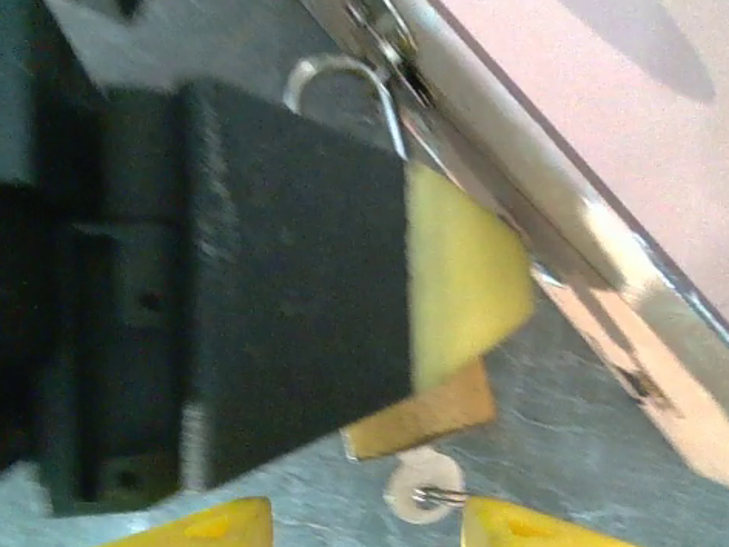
**what is distance of the key at pixel <418, 486> to the camera
I need it in cm.**
Around 16 cm

**need distance the key at pixel <418, 486> to the pink tin at pixel <669, 122>
I need it in cm.**
Around 11 cm

**How far is the pink tin at pixel <669, 122> from where the picture was taken, in cm?**
Around 8 cm

**In terms of distance from the camera, does the spot at pixel <43, 244> exceed the spot at pixel <453, 467>?**
No

